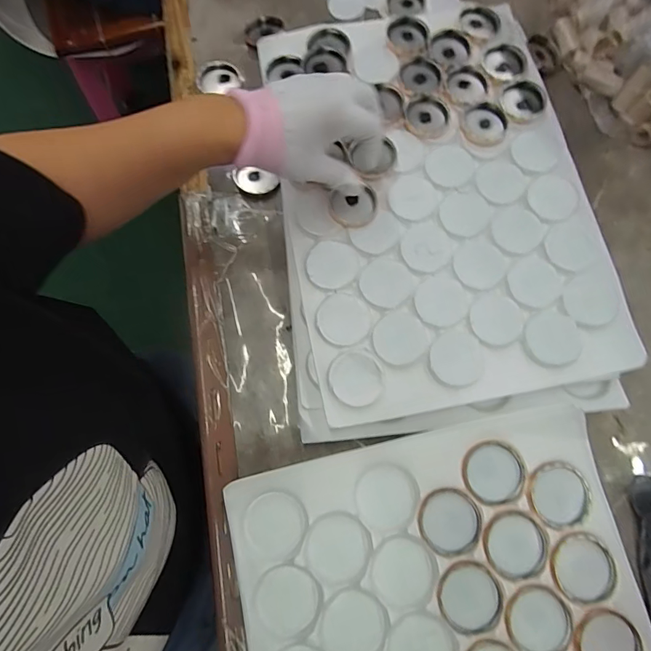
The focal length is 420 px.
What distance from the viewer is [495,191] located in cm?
42.6

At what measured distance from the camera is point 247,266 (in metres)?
0.438

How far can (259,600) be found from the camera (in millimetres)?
330

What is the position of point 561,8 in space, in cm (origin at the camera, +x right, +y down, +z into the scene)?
(28.8, -38.6, 50.6)

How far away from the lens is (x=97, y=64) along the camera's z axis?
81.0 centimetres

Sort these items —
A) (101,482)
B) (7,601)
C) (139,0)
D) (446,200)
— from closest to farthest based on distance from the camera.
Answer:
1. (7,601)
2. (101,482)
3. (446,200)
4. (139,0)

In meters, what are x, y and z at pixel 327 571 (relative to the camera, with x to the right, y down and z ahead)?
(0.001, 0.195, 0.333)

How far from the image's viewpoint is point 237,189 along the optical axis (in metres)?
0.455

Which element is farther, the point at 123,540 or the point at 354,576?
the point at 354,576

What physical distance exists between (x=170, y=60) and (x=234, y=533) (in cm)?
52.6

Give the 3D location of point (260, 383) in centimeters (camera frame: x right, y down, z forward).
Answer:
(-6.3, 5.6, 40.7)

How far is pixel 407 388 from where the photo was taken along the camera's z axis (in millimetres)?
379

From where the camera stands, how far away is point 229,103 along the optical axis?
0.309 meters

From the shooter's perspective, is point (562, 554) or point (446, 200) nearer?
point (562, 554)

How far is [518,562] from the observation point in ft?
1.098

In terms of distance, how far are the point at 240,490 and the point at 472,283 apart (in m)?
0.281

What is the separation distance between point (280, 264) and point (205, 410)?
16.5 cm

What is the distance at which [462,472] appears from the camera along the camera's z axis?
0.350 meters

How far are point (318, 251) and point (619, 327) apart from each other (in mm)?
291

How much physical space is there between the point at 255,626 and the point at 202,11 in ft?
2.168

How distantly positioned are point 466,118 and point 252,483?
42.2 centimetres

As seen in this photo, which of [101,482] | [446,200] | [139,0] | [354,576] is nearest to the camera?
[101,482]

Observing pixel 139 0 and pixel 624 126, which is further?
pixel 139 0
